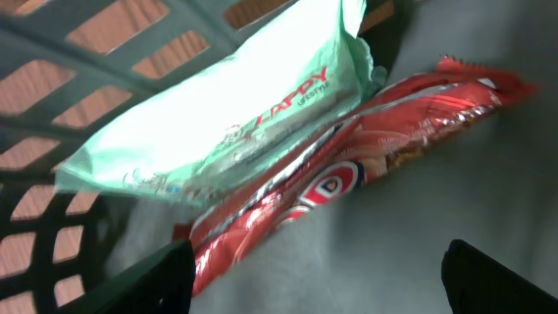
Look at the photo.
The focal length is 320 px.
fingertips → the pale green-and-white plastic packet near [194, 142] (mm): 56
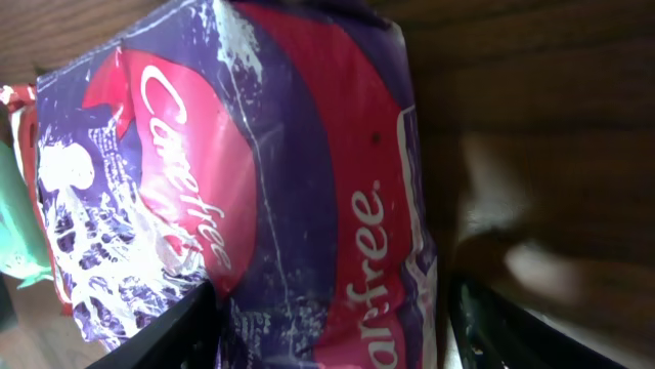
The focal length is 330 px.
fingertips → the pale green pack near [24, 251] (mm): 268
